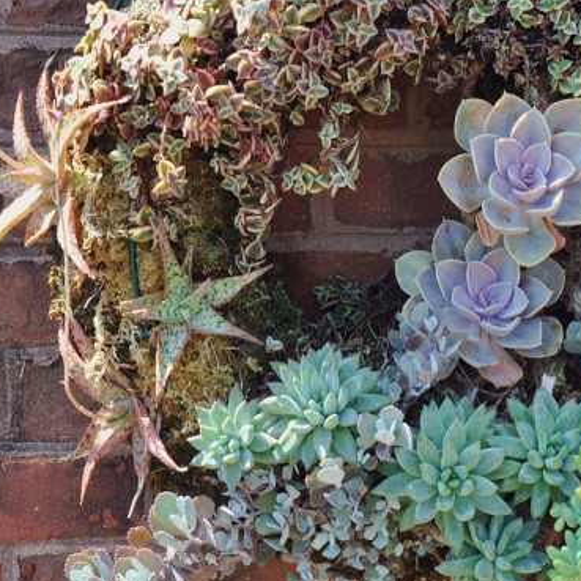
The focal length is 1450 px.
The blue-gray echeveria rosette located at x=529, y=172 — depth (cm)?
99.5 cm.
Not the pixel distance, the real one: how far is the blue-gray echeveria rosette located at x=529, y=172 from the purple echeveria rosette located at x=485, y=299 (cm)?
9.4 cm.
